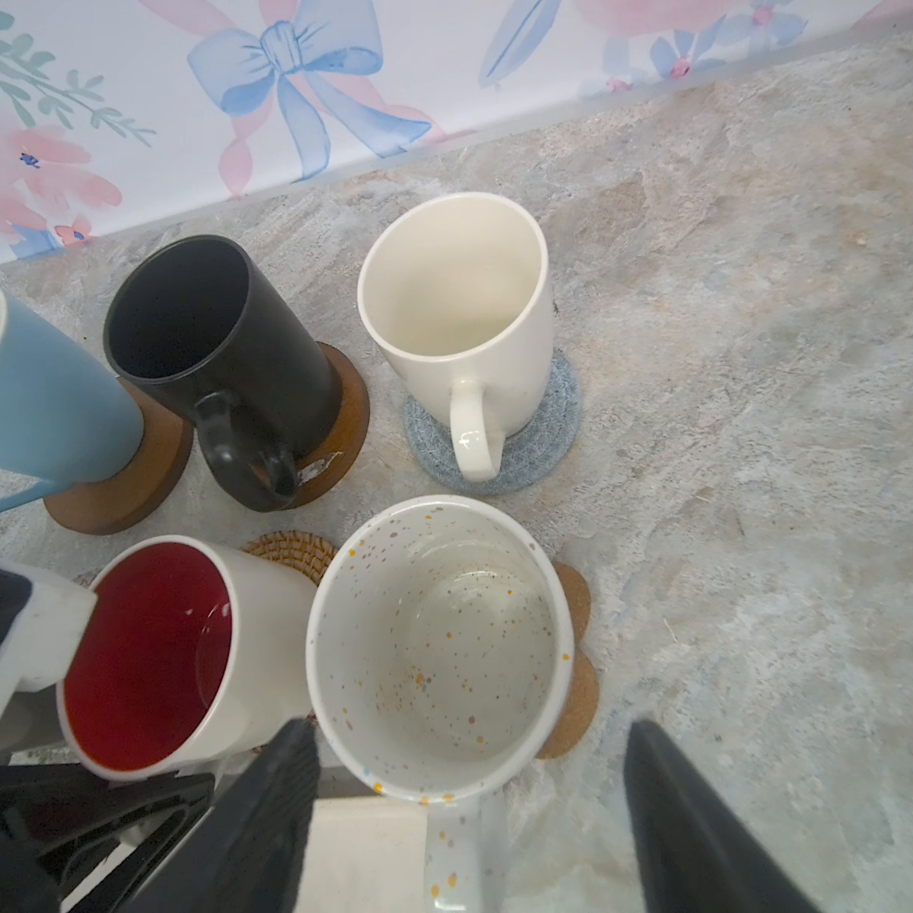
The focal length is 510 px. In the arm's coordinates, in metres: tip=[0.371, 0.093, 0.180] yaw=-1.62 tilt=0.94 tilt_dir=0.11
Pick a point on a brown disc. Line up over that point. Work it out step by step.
Brown disc: at (126, 489)
Where the gripper would land: (512, 736)
Offset right in the picture: about -0.257 m
Offset up in the picture: about 0.134 m
Picture right, in the arm's axes = (cos(yaw), sin(yaw)) = (cos(-1.62), sin(-1.62)) = (-0.049, -0.999)
Picture up, in the arm's axes = (-sin(yaw), cos(yaw)) = (0.999, -0.049)
Move = offset right * picture right + offset up * picture up = -0.257 * (-0.049, -0.999) + 0.134 * (0.999, -0.049) = (0.146, 0.250) m
New position = tip + move = (0.371, 0.093) + (0.146, 0.250) = (0.517, 0.343) m
Distance to move = sqrt(0.146^2 + 0.250^2) = 0.290 m
Lined up to begin with (within 0.02 m)? 0.290 >= 0.02, so no
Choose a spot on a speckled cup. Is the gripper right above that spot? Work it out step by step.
Speckled cup: at (442, 640)
Where the gripper would land: (512, 736)
Offset right in the picture: about -0.045 m
Offset up in the picture: about 0.038 m
Picture right, in the arm's axes = (cos(yaw), sin(yaw)) = (cos(-1.62), sin(-1.62)) = (-0.049, -0.999)
Picture up, in the arm's axes = (-sin(yaw), cos(yaw)) = (0.999, -0.049)
Move = offset right * picture right + offset up * picture up = -0.045 * (-0.049, -0.999) + 0.038 * (0.999, -0.049) = (0.040, 0.043) m
New position = tip + move = (0.371, 0.093) + (0.040, 0.043) = (0.411, 0.136) m
Distance to move = sqrt(0.040^2 + 0.043^2) = 0.059 m
Lined up (within 0.02 m)? 0.059 >= 0.02, so no
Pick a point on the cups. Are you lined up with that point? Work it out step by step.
Cups: at (516, 358)
Where the gripper would land: (512, 736)
Offset right in the picture: about 0.008 m
Offset up in the picture: about 0.129 m
Picture right, in the arm's axes = (cos(yaw), sin(yaw)) = (cos(-1.62), sin(-1.62)) = (-0.049, -0.999)
Picture up, in the arm's axes = (-sin(yaw), cos(yaw)) = (0.999, -0.049)
Move = offset right * picture right + offset up * picture up = 0.008 * (-0.049, -0.999) + 0.129 * (0.999, -0.049) = (0.128, -0.014) m
New position = tip + move = (0.371, 0.093) + (0.128, -0.014) = (0.499, 0.079) m
Distance to move = sqrt(0.128^2 + (-0.014)^2) = 0.129 m
Lined up (within 0.02 m)? 0.129 >= 0.02, so no
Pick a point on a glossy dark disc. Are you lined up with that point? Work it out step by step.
Glossy dark disc: at (347, 419)
Where the gripper would land: (512, 736)
Offset right in the picture: about -0.106 m
Offset up in the picture: about 0.161 m
Picture right, in the arm's axes = (cos(yaw), sin(yaw)) = (cos(-1.62), sin(-1.62)) = (-0.049, -0.999)
Picture up, in the arm's axes = (-sin(yaw), cos(yaw)) = (0.999, -0.049)
Move = offset right * picture right + offset up * picture up = -0.106 * (-0.049, -0.999) + 0.161 * (0.999, -0.049) = (0.166, 0.098) m
New position = tip + move = (0.371, 0.093) + (0.166, 0.098) = (0.537, 0.191) m
Distance to move = sqrt(0.166^2 + 0.098^2) = 0.193 m
Lined up (within 0.02 m)? 0.193 >= 0.02, so no
